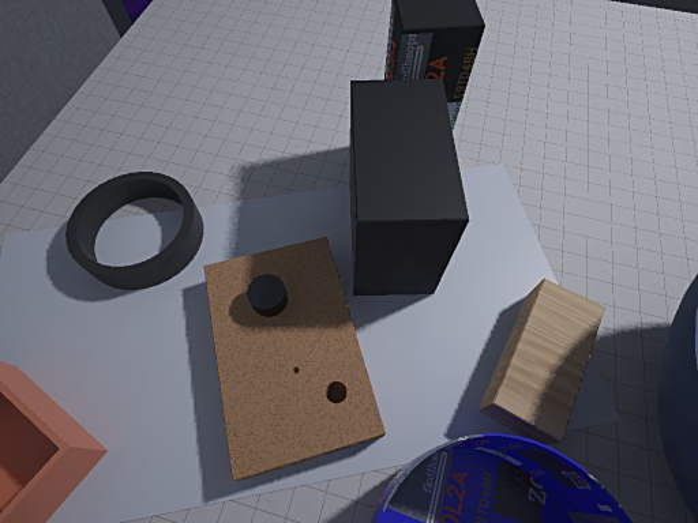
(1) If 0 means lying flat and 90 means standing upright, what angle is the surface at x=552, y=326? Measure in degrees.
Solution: roughly 0 deg
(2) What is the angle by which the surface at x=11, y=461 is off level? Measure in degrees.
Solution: roughly 0 deg
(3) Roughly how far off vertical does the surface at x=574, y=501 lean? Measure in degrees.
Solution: roughly 3 deg
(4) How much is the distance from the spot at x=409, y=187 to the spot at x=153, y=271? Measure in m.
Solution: roughly 0.188 m
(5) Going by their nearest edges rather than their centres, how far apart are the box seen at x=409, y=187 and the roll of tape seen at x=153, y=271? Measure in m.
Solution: roughly 0.116 m
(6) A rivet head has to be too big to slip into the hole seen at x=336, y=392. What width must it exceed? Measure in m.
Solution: roughly 0.013 m
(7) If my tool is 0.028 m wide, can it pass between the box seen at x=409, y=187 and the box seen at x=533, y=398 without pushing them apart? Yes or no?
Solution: yes
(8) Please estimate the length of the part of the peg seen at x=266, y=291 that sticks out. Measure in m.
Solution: roughly 0.015 m
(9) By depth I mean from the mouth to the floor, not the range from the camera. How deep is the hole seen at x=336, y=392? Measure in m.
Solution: roughly 0.018 m
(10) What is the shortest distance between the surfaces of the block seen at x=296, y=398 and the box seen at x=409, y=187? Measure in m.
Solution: roughly 0.008 m
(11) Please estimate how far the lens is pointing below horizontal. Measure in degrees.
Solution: roughly 63 deg
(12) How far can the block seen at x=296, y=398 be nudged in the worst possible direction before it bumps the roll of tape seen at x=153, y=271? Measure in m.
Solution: roughly 0.023 m
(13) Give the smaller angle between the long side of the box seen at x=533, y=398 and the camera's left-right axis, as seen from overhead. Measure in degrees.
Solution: roughly 59 deg
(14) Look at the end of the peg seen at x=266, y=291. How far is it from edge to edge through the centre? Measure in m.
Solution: roughly 0.024 m
